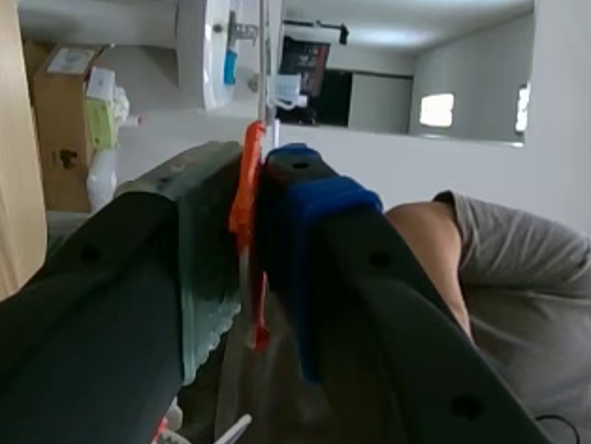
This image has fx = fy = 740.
far object the surface at (588, 209) vs the surface at (430, 384) ... The surface at (588, 209).
the surface at (2, 204) vs the surface at (354, 63) nearer camera ... The surface at (2, 204).
lens-to-surface at (255, 66) distance ... 2.42 meters.
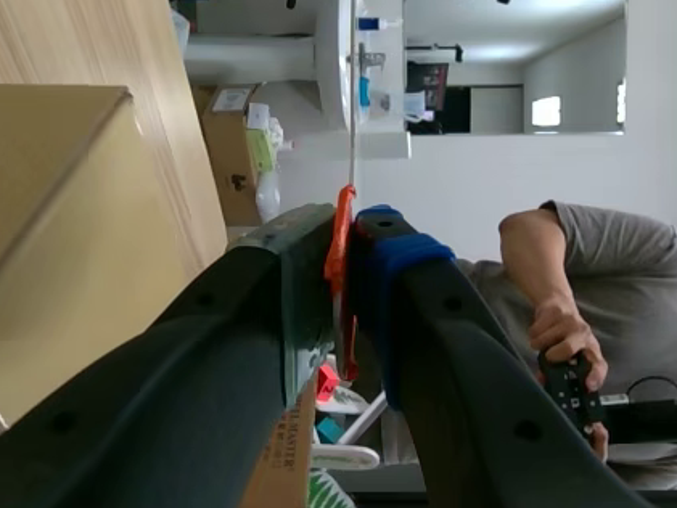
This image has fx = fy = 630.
far object the box @ (13, 230) vs the person @ (607, 293) ... The person.
the surface at (439, 286) vs the surface at (626, 230) nearer camera ... The surface at (439, 286).
lens-to-surface at (102, 269) distance ... 0.18 meters.
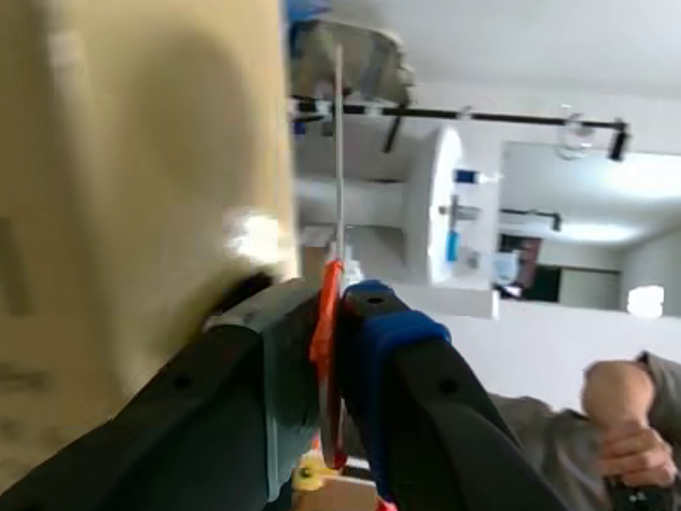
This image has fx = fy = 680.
far object the surface at (6, 396) vs the box @ (43, 135) ... The surface at (6, 396).
lens-to-surface at (654, 6) distance ... 1.78 meters.
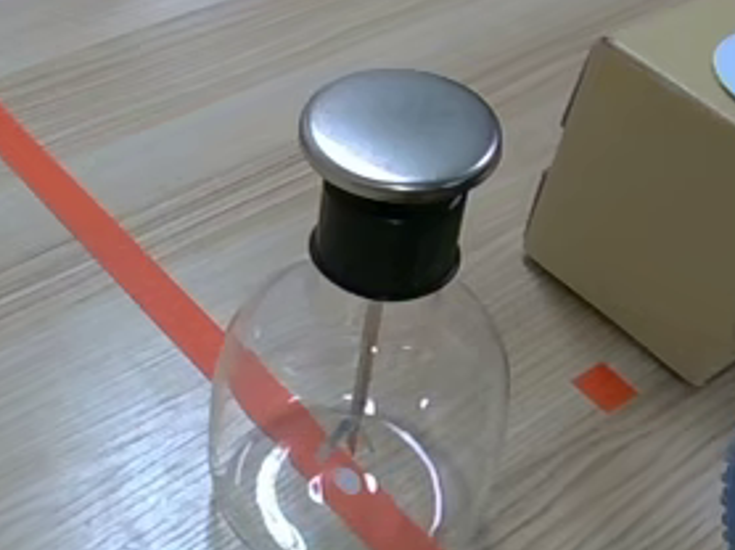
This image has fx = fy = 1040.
far object the surface at (633, 350) vs the flask @ (363, 429) ... The surface at (633, 350).
lens-to-surface at (181, 371) distance ... 0.40 meters.
